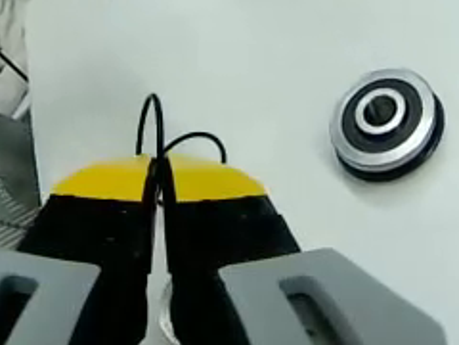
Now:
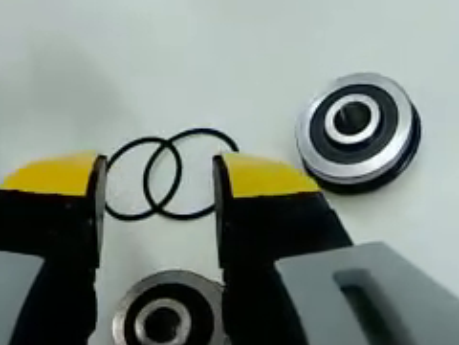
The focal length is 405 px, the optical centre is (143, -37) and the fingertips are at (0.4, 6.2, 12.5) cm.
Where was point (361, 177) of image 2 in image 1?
[386, 165]
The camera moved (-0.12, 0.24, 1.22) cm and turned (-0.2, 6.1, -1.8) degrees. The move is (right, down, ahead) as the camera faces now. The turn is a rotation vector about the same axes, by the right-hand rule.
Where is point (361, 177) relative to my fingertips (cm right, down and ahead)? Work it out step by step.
Match in image 1: (386, 165)
Lens distortion: too large to triangulate
Depth by eye ≈ 9.8 cm
Right of the camera ≈ 6.6 cm
Down from the camera ≈ 6.5 cm
From the fingertips = (right, down, depth) - fingertips = (6.6, 6.5, 9.8) - (0.4, 6.2, 12.5) = (6.2, 0.3, -2.7) cm
Between the fingers? no
